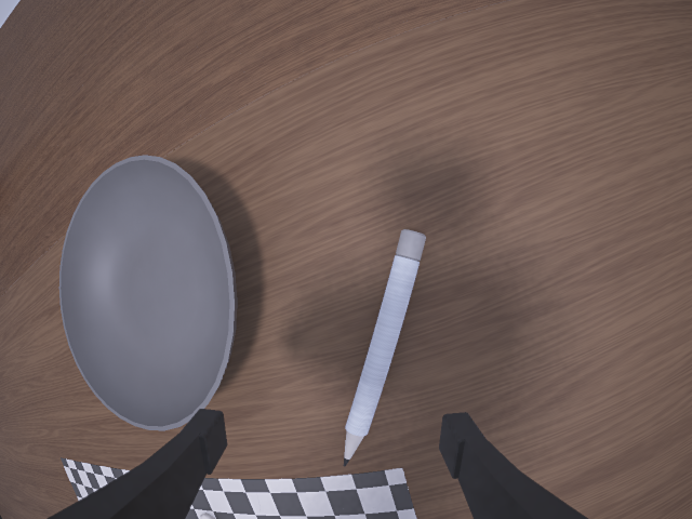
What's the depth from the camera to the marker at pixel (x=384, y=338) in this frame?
17.6cm.
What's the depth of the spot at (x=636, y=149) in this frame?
15.2cm.
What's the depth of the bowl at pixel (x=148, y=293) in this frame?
23.1cm.
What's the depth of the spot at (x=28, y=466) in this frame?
31.9cm.
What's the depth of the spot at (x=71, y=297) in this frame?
22.2cm.
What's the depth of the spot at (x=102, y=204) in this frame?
22.0cm.
